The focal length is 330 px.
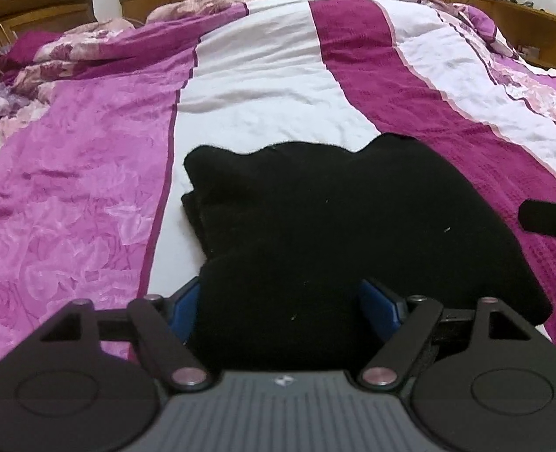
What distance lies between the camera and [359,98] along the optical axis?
51.9cm

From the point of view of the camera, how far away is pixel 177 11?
0.858 m

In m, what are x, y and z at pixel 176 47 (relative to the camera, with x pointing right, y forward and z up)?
(-0.275, 0.744, 0.470)

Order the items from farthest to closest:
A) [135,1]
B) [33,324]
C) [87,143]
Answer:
[135,1] > [87,143] > [33,324]

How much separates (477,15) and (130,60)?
1.240m

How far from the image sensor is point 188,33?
73.0 centimetres

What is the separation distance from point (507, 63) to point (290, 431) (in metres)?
1.236

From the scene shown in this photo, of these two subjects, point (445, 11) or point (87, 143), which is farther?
point (445, 11)

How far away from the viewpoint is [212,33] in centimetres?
72.2

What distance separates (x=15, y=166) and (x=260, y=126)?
1.342 ft

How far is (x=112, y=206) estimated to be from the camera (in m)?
0.311

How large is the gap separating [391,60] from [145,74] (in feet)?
1.971

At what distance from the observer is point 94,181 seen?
0.354 m

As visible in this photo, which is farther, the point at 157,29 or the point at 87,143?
the point at 157,29

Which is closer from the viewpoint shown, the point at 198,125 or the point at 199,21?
the point at 198,125

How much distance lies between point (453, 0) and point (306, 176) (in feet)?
8.976

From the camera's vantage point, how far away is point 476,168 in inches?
13.26

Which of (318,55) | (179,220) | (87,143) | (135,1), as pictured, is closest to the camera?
(179,220)

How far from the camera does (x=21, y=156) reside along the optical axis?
42.0cm

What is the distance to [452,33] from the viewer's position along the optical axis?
26.05 inches

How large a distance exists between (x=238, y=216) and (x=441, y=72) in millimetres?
623

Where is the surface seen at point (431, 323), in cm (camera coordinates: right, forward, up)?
(4.2, 8.0, -2.7)

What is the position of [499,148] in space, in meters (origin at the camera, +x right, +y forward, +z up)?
(0.314, 0.376, 0.105)
